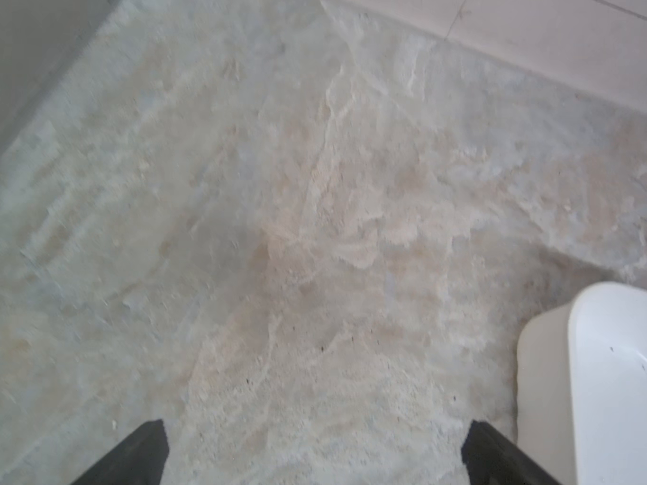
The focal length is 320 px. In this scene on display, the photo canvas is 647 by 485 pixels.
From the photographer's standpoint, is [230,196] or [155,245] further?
[230,196]

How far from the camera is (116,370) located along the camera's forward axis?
8.41 inches

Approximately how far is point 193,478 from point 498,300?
26.2 centimetres

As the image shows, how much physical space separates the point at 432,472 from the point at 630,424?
174 millimetres

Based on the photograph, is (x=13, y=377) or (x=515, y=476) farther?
(x=13, y=377)

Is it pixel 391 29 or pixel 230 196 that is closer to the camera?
pixel 230 196

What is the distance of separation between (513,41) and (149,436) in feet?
1.607

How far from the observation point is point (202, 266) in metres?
0.246

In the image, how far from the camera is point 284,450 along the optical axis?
21.3 cm

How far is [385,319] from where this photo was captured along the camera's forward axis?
255 millimetres

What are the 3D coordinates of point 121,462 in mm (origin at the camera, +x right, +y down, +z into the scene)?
(-46, 47, 71)

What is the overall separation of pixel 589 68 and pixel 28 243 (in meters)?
0.595

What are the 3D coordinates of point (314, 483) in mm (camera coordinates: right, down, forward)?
(-6, 148, 209)

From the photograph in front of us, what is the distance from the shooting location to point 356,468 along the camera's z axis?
0.216m

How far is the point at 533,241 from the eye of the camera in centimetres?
30.3

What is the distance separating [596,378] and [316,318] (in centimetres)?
23.7

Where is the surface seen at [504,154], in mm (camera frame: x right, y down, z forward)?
(191, -87, 336)

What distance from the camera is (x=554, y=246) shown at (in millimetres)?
305

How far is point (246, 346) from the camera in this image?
0.231 m

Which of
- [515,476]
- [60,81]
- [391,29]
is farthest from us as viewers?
[391,29]

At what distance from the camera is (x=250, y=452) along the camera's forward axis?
0.209 meters

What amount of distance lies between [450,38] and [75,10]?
41.3 cm

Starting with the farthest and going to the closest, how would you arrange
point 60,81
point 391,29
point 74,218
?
point 391,29 > point 60,81 > point 74,218
